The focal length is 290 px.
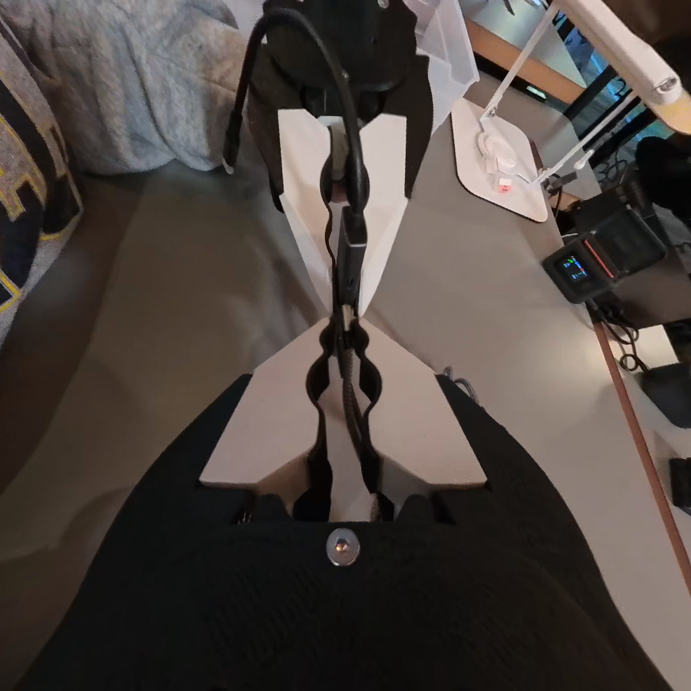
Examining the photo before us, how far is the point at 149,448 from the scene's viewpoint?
0.178 metres

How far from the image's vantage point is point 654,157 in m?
1.737

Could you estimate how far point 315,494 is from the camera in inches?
7.94

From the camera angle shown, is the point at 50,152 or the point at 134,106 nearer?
the point at 50,152

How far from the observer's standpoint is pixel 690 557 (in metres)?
0.305

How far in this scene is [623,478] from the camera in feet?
1.022

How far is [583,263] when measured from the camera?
0.361m

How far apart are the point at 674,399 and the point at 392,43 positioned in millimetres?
486

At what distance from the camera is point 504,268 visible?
1.211 feet

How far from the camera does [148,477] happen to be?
0.065 meters

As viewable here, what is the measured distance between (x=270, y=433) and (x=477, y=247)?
0.373m

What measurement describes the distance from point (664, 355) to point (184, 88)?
65.6 centimetres

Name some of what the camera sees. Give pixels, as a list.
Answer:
- braided usb-c cable (349, 392)

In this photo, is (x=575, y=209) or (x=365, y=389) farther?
(x=575, y=209)

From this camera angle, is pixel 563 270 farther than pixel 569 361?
Yes

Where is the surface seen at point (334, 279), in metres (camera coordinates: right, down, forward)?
(-0.006, -0.033, 0.145)

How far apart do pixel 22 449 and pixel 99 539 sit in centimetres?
6.5

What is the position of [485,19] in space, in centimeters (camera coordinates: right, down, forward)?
(25.5, -59.3, 52.8)
